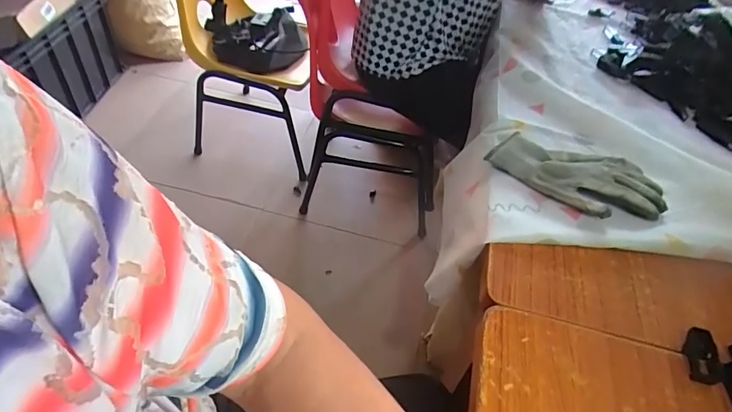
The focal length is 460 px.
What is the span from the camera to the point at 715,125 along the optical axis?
72.5cm

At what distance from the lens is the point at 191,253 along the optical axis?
23.9cm

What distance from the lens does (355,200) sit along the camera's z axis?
1.382 metres

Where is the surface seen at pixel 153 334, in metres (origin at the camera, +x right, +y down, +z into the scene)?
(-0.103, 0.062, 0.222)

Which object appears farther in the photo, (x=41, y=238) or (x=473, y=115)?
(x=473, y=115)

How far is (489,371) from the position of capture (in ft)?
1.374

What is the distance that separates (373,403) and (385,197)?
3.556ft

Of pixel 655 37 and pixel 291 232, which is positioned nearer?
pixel 655 37

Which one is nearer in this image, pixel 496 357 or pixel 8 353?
pixel 8 353

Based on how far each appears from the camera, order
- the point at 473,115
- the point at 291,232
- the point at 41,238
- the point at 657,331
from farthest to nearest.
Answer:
the point at 291,232 > the point at 473,115 > the point at 657,331 > the point at 41,238

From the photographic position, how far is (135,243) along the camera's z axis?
0.677 ft

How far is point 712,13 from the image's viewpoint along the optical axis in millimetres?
831

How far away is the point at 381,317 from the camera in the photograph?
110.6cm

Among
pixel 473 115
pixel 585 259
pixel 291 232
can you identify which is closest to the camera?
pixel 585 259

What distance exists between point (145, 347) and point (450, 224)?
0.466 meters

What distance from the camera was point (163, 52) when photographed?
160.9cm

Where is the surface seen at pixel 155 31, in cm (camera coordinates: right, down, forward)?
(-72.1, -59.6, 156.8)

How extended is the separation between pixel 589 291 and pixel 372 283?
27.15 inches

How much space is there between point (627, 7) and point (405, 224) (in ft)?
2.482

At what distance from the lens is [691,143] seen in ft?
2.180

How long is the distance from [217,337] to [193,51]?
1.071 meters

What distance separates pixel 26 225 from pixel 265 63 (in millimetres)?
1123

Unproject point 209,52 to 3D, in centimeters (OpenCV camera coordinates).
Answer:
(-40.3, -39.6, 118.3)
